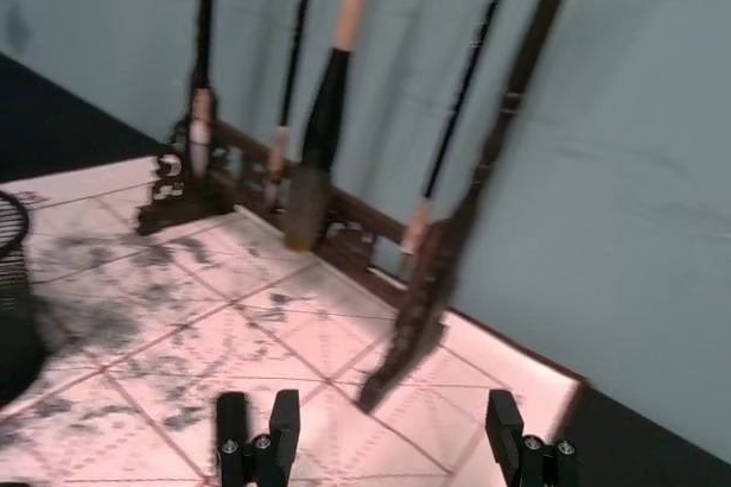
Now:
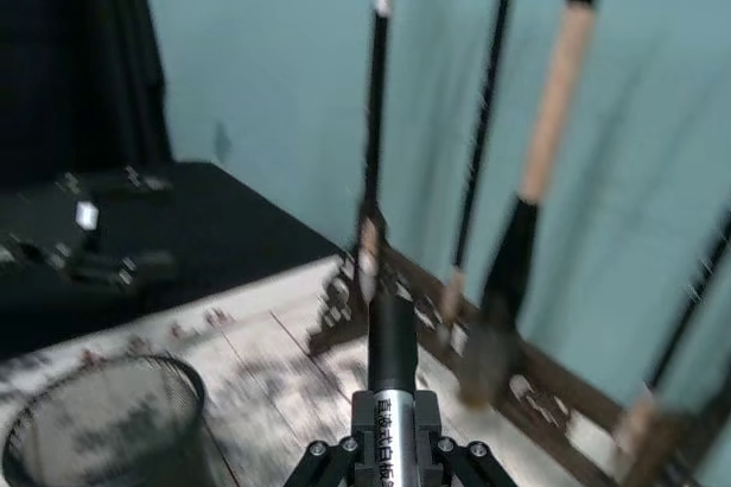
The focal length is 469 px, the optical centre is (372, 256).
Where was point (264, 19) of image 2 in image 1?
out of view
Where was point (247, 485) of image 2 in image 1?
[75, 331]
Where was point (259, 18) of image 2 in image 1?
out of view
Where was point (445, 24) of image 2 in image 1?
out of view
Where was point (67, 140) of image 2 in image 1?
out of view
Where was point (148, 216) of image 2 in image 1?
out of view
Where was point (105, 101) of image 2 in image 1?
out of view
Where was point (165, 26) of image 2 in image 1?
out of view
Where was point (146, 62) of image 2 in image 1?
out of view
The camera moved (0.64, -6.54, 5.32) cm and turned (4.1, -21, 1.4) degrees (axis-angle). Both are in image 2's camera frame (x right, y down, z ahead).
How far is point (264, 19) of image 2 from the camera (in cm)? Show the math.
Same point in image 1: out of view, so can't triangulate
Estimated depth ≈ 53.8 cm
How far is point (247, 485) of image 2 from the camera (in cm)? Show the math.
Same point in image 1: (75, 331)
Lens distortion: small
Corrected for the turn = (75, 331) rotated by (-4.1, 21, -1.4) degrees = (278, 358)
Disparity in y = 358 − 485 = -127 px
Pixels from centre = 358 − 256 = 102 px
Depth = (focal length × move down − pixels from centre × move ahead) / disparity = (469 × (-6.54) − 102 × 5.32) / (-127) = (-3067.26 − 542.64) / (-127) = -3609.9 / (-127) = 28.4 cm
